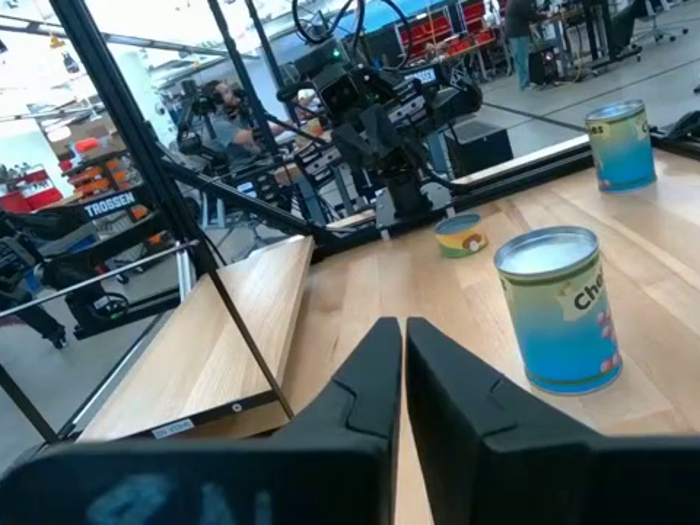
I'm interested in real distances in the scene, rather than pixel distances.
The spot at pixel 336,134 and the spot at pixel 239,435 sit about 0.354 m from each other.
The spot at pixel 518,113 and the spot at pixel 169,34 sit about 3.446 m from each other.
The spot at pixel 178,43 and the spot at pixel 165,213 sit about 4.142 m from each other.
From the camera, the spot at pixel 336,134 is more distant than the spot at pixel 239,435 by 0.166 m.
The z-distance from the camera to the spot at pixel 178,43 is 4.226 m.
